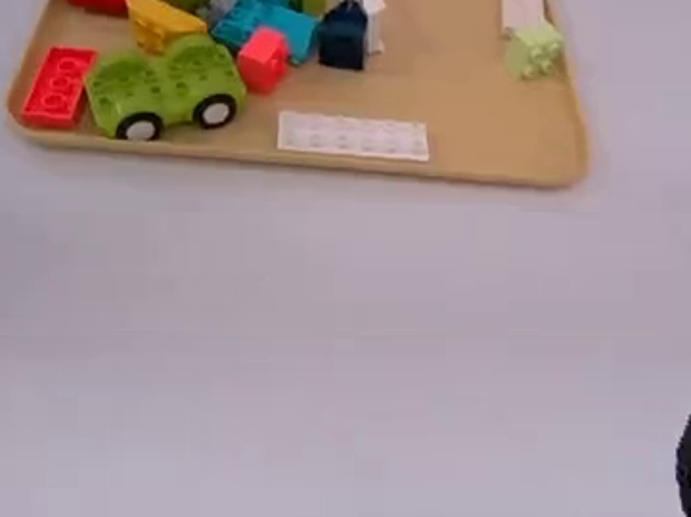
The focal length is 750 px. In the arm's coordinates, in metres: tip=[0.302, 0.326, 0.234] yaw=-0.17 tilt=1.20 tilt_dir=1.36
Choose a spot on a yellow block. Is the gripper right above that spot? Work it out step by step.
Yellow block: at (165, 23)
Going straight down, the gripper lands: below the picture
Gap right in the picture ≈ -0.085 m
Gap up in the picture ≈ 0.366 m
Picture right, in the arm's axes = (cos(yaw), sin(yaw)) = (cos(-0.17), sin(-0.17)) = (0.986, -0.169)
Picture up, in the arm's axes = (-sin(yaw), cos(yaw)) = (0.169, 0.986)
Move = gap right * picture right + gap up * picture up = -0.085 * (0.986, -0.169) + 0.366 * (0.169, 0.986) = (-0.022, 0.375) m
Target = tip + move = (0.302, 0.326) + (-0.022, 0.375) = (0.280, 0.701) m
Length of the move = sqrt((-0.022)^2 + 0.375^2) = 0.376 m
Lined up (within 0.02 m)? 0.376 >= 0.02, so no
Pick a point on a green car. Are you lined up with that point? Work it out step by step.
Green car: at (161, 92)
Going straight down, the gripper lands: below the picture
Gap right in the picture ≈ -0.079 m
Gap up in the picture ≈ 0.306 m
Picture right, in the arm's axes = (cos(yaw), sin(yaw)) = (cos(-0.17), sin(-0.17)) = (0.986, -0.169)
Picture up, in the arm's axes = (-sin(yaw), cos(yaw)) = (0.169, 0.986)
Move = gap right * picture right + gap up * picture up = -0.079 * (0.986, -0.169) + 0.306 * (0.169, 0.986) = (-0.026, 0.315) m
Target = tip + move = (0.302, 0.326) + (-0.026, 0.315) = (0.276, 0.641) m
Length of the move = sqrt((-0.026)^2 + 0.315^2) = 0.316 m
Lined up (within 0.02 m)? 0.316 >= 0.02, so no
